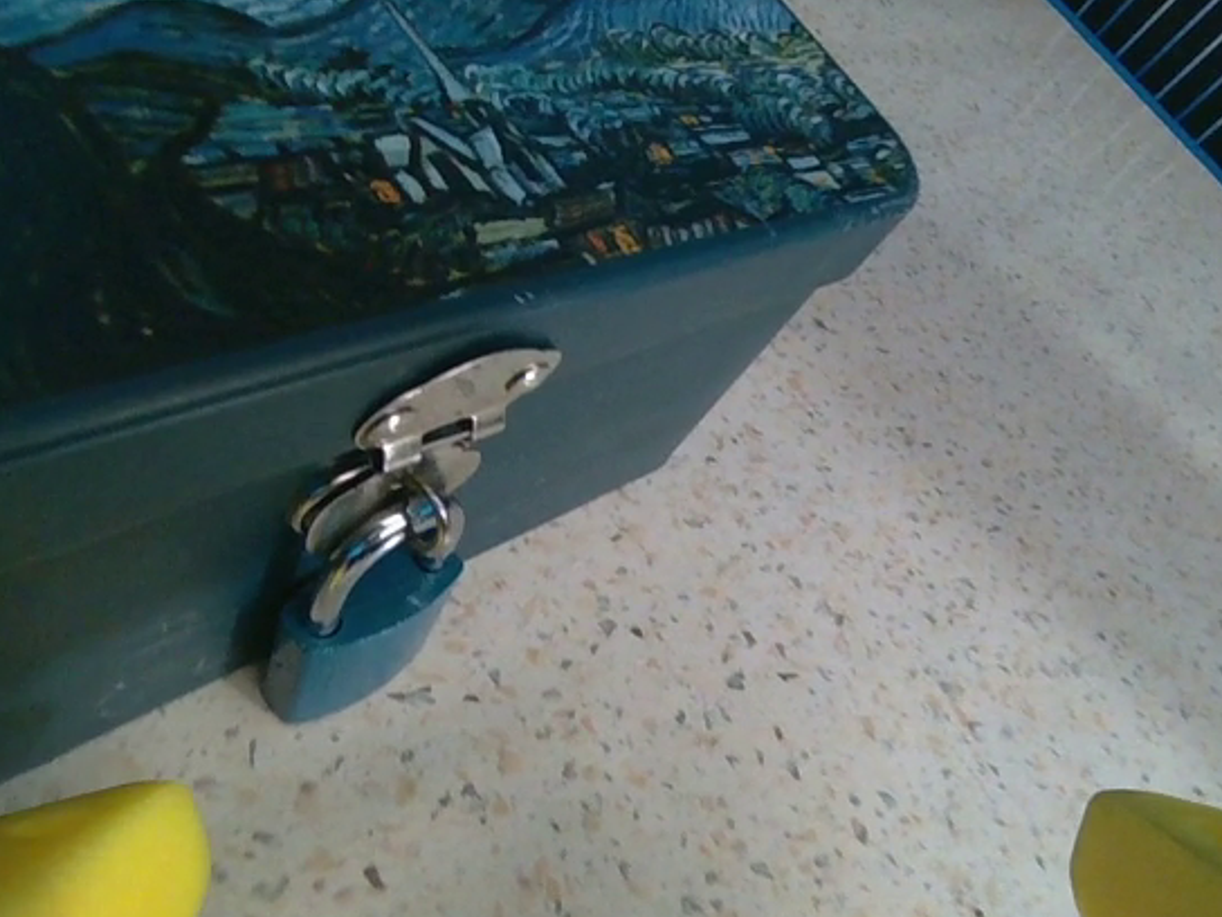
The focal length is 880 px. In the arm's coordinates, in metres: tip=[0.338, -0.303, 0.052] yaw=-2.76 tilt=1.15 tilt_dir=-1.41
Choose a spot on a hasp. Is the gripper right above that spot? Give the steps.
Hasp: at (459, 405)
Where the gripper would land: (507, 907)
Gap right in the image ≈ -0.031 m
Gap up in the image ≈ 0.030 m
Image right, in the arm's axes = (cos(yaw), sin(yaw)) = (cos(-2.76), sin(-2.76)) = (-0.928, -0.372)
Image up, in the arm's axes = (-sin(yaw), cos(yaw)) = (0.372, -0.928)
Move = gap right · image right + gap up · image up = -0.031 · (-0.928, -0.372) + 0.030 · (0.372, -0.928) = (0.040, -0.016) m
Target = tip + move = (0.338, -0.303) + (0.040, -0.016) = (0.378, -0.319) m
Length of the move = √(0.040² + (-0.016)²) = 0.043 m
Lined up (within 0.02 m)? 0.043 ≥ 0.02, so no
